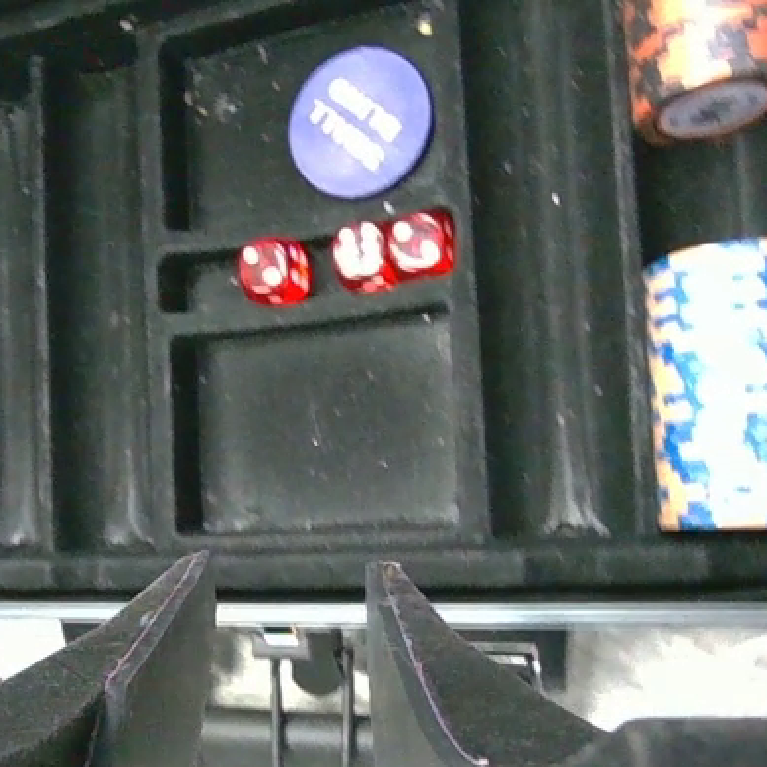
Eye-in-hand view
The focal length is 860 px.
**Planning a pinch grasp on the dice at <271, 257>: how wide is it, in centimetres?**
Around 2.3 cm across.

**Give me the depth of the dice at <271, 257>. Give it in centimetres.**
27.3 cm.

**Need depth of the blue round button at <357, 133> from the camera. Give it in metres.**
About 0.271 m.

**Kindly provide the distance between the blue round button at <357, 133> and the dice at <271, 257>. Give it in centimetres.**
Just about 4.8 cm.

